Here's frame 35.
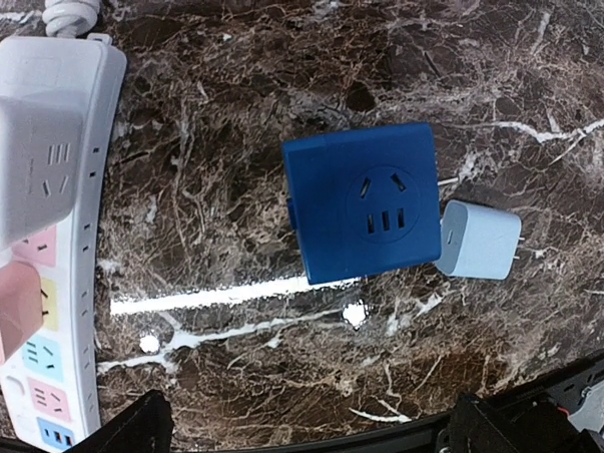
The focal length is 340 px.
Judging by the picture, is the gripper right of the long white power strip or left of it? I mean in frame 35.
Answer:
Right.
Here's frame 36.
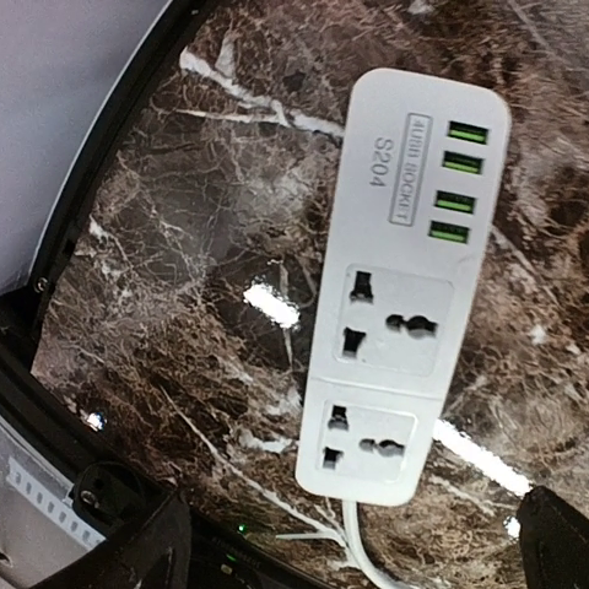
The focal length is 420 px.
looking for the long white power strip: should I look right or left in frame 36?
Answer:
Right.
